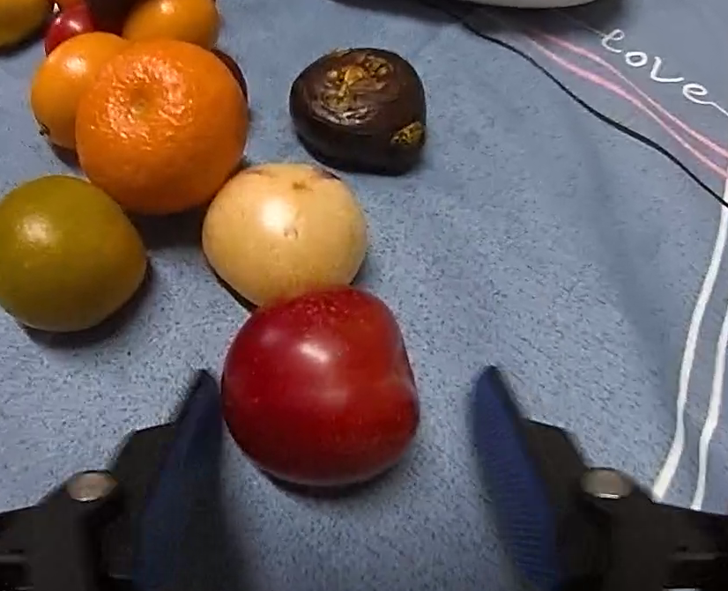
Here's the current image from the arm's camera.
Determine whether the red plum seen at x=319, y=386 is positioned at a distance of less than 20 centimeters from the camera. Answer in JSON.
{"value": true}
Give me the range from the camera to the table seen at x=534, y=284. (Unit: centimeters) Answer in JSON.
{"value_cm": 15.3}
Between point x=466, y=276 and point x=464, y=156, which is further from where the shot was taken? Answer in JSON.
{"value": "point x=464, y=156"}
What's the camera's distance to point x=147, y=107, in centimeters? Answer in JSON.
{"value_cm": 11.3}
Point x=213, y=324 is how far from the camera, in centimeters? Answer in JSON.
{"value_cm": 13.4}
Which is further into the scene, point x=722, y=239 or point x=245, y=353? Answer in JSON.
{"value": "point x=722, y=239"}
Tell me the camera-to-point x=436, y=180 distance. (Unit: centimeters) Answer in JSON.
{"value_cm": 16.9}
